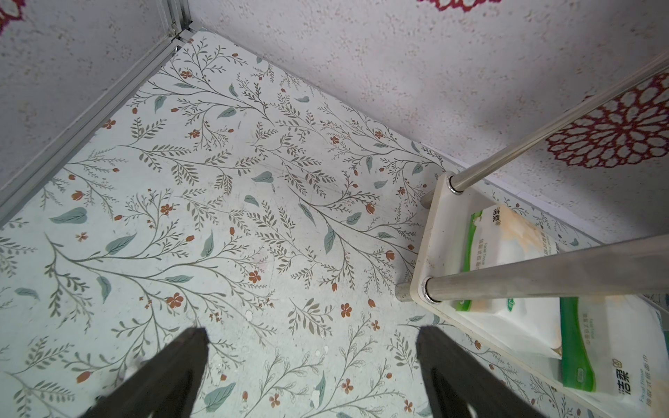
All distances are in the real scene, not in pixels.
[INFO] distance between the spot at (301,200) and the spot at (345,225): 7.3 cm.
[INFO] estimated depth of the spot at (361,300): 31.7 cm.
[INFO] farther from camera (the spot at (445,170) vs the spot at (301,200)): The spot at (445,170).
[INFO] the spot at (438,199) depth value: 33.0 cm.
[INFO] the spot at (464,226) range from camera: 32.2 cm.
[INFO] estimated depth of the spot at (260,201): 32.9 cm.
